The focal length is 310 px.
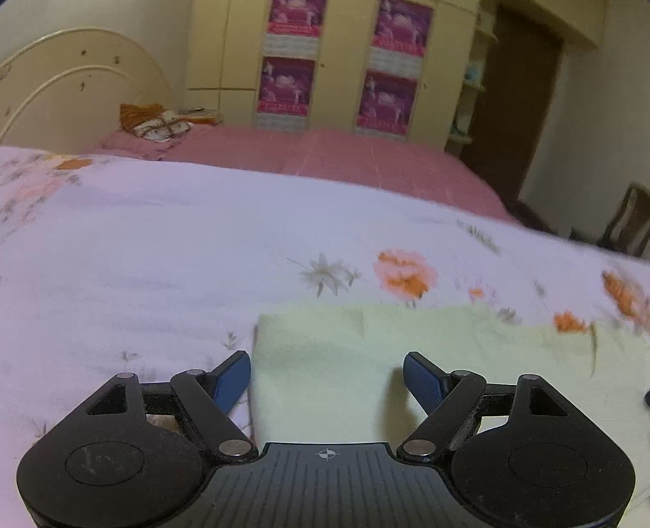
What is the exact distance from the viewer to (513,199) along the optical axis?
2.737 m

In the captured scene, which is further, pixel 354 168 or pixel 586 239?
pixel 586 239

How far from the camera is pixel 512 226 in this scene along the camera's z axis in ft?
1.168

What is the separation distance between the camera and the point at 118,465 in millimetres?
44

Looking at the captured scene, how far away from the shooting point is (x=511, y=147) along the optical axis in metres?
2.451

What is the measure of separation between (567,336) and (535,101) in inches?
120.88

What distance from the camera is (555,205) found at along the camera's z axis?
2.316 meters

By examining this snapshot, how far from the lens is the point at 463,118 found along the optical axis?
232.9cm

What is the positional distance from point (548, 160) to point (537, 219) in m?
0.615

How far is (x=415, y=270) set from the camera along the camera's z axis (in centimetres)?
24.3

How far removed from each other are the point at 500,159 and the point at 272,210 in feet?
9.755

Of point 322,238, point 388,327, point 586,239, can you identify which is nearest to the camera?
point 388,327

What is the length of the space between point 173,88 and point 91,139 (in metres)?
0.863

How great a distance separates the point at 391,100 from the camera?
6.551 feet

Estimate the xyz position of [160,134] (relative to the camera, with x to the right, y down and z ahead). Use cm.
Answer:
(-81.3, -65.7, 131.5)

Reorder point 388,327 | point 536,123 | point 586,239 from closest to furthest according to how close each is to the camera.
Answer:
point 388,327 < point 586,239 < point 536,123

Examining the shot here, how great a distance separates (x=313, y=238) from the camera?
0.255 meters

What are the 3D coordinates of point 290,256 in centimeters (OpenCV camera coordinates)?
(-2.5, -0.6, 23.1)

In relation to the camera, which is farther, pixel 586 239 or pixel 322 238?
pixel 586 239

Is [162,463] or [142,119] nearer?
[162,463]

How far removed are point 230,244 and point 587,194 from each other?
2.861 metres

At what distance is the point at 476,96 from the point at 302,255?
278.1 cm

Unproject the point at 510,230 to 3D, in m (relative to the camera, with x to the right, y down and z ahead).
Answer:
(0.234, -0.045, 0.346)
